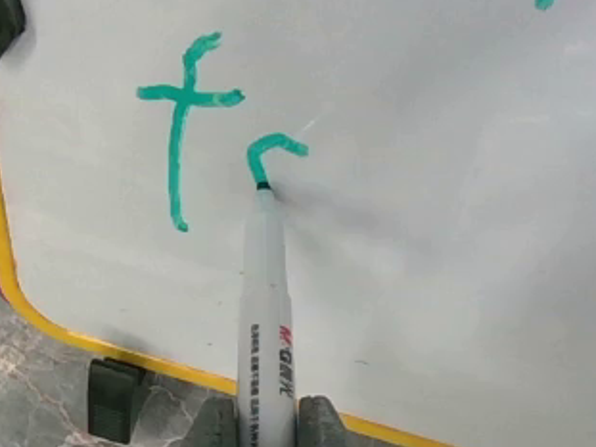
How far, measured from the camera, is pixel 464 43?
14.3 centimetres

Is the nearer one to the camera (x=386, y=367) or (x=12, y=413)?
(x=386, y=367)

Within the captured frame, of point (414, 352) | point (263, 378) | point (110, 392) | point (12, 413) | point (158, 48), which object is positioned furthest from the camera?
point (12, 413)

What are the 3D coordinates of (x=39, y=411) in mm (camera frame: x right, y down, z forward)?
(-82, 59, 255)

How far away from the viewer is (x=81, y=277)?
0.212 m

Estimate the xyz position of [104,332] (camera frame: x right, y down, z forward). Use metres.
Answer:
(-0.053, 0.030, 0.225)

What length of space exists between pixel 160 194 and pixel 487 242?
0.071 metres

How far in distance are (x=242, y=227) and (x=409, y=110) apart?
0.050 m

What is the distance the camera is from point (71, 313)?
223 millimetres

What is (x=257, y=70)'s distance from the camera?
0.516 feet

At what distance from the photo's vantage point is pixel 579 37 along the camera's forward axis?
0.450ft

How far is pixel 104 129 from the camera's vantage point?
0.579ft

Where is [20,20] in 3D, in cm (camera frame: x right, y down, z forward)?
(-5.3, -3.8, 16.2)

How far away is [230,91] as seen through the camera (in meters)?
0.162

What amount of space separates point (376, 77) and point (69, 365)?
152 mm

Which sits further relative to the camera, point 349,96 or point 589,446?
point 589,446

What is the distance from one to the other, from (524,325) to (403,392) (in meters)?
0.039

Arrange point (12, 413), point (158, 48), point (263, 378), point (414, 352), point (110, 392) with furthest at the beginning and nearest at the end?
1. point (12, 413)
2. point (110, 392)
3. point (414, 352)
4. point (158, 48)
5. point (263, 378)

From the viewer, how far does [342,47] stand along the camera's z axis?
0.493 feet

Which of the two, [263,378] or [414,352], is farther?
[414,352]

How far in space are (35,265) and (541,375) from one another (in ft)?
0.423

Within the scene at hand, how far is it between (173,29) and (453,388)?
0.107 m

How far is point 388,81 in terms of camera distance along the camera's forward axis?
0.498 ft
